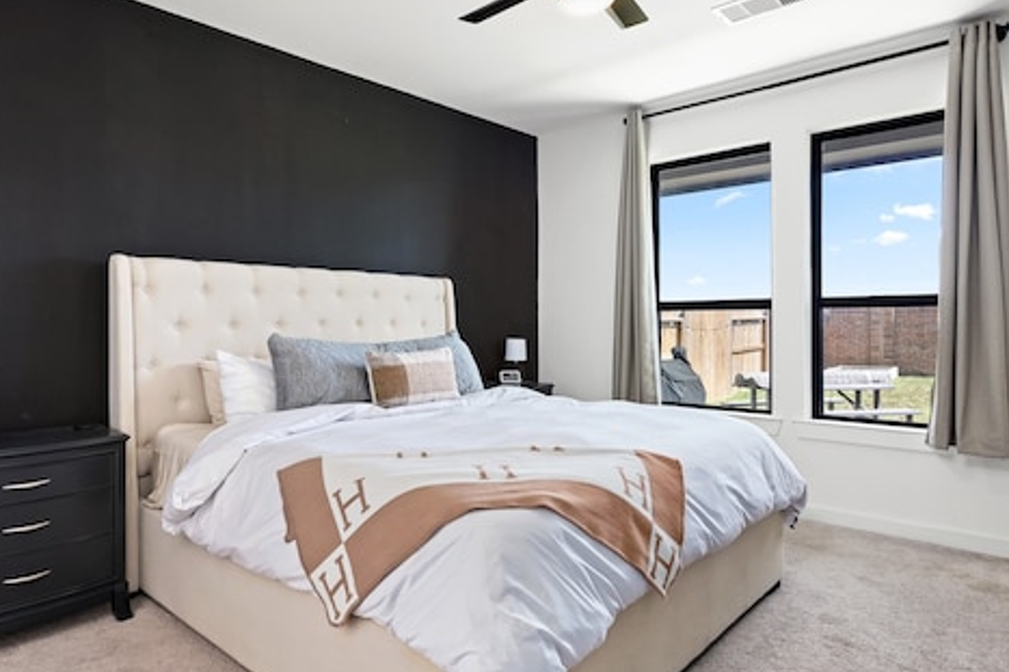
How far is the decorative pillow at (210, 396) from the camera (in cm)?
296.7
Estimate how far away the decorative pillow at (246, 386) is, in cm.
291.2
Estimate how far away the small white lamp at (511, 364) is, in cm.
472.7
